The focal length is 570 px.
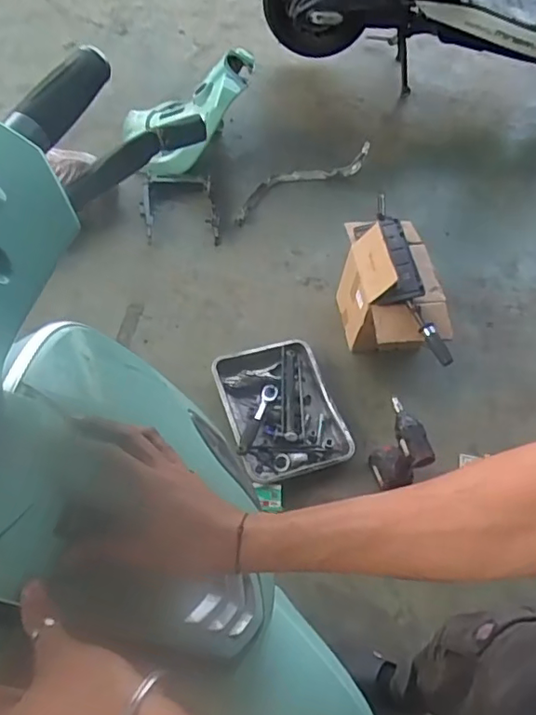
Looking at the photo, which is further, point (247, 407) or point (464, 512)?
point (247, 407)

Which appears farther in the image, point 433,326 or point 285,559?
point 433,326

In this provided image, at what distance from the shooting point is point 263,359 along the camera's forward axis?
168.4 centimetres

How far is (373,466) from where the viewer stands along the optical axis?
1.512 meters

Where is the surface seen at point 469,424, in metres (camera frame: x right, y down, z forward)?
(0.609, 0.201, 1.707)

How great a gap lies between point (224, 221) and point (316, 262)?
0.376m

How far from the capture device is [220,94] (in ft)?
6.577

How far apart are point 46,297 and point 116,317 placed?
228 mm

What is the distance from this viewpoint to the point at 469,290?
6.456ft

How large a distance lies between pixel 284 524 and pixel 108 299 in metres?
1.548

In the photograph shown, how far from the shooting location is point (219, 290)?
1.871 meters

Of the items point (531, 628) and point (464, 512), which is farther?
point (531, 628)

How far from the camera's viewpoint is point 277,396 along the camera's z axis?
1628mm

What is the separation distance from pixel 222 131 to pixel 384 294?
1.336 m

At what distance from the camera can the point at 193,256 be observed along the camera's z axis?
6.691ft

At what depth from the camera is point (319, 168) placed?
7.726ft

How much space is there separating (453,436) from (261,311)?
718 mm

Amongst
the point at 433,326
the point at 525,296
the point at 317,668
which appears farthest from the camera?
the point at 525,296

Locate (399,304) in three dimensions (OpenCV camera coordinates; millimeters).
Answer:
(366, -146, 1570)

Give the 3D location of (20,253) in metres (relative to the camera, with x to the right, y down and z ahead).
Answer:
(-0.158, -0.066, 0.360)

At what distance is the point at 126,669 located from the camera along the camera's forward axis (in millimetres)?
361

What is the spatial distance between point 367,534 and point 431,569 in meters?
0.049

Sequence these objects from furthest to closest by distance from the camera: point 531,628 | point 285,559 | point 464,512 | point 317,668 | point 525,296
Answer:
point 525,296 → point 317,668 → point 531,628 → point 285,559 → point 464,512
